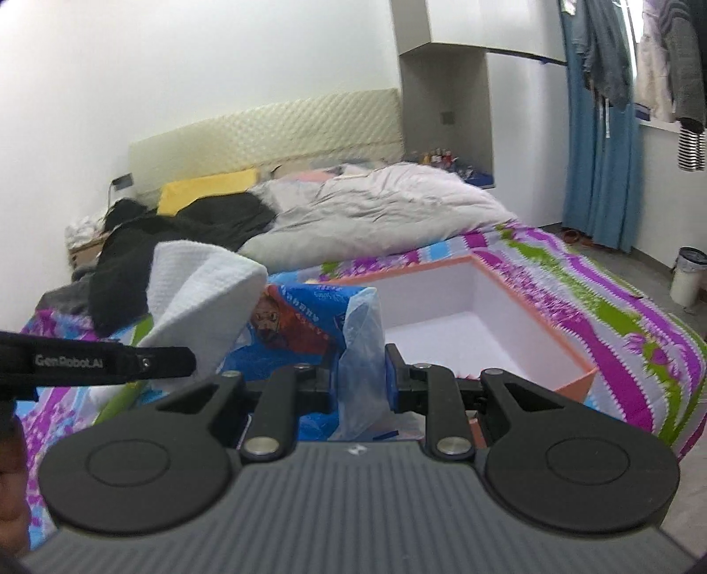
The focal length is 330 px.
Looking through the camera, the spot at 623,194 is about 5.1 feet away.
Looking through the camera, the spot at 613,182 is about 5.2 feet away.
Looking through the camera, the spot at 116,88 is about 4.9 feet away.
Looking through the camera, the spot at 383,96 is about 6.2 feet away.
